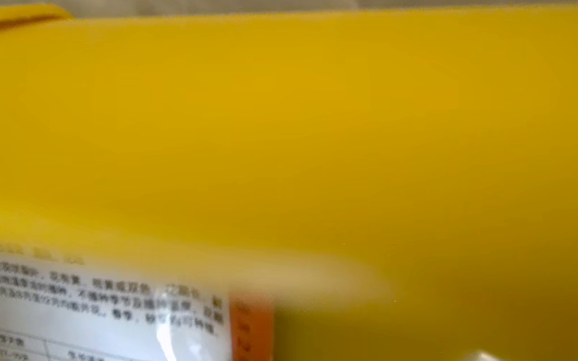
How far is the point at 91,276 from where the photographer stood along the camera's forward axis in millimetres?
97

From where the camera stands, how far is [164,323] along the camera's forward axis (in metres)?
0.097

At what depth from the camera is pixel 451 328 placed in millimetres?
84

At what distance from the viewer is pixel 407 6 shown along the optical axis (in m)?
0.067

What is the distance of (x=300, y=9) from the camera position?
0.071 metres

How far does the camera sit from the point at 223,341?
96mm

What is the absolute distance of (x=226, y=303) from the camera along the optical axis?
0.303ft

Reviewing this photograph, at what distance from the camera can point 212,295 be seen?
9.2 cm

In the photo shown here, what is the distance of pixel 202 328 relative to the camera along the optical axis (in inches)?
3.77

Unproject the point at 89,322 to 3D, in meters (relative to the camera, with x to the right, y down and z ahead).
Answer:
(-0.043, 0.028, 0.101)
